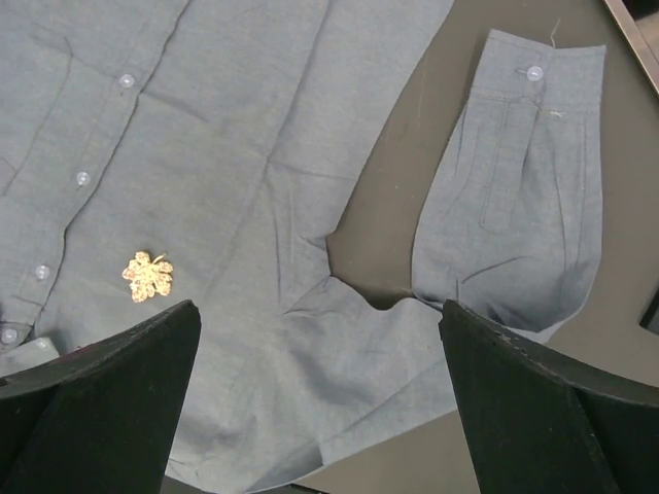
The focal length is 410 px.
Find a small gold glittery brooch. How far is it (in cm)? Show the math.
Pixel: (149, 277)
Edge pixels: (142, 251), (153, 296)
Apparent size = sqrt((153 - 142)^2 + (296 - 251)^2) = 46 px
Real size ≈ 3.8 cm
Depth = focal length * real size / apparent size = 410 * 3.8 / 46 = 33.9 cm
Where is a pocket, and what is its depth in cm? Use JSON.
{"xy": [35, 56], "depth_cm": 33.5}
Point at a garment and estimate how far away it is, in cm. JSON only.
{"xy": [198, 131], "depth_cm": 32.8}
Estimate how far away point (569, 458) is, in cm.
7.1
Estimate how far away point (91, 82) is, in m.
0.332
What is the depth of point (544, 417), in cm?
7.9
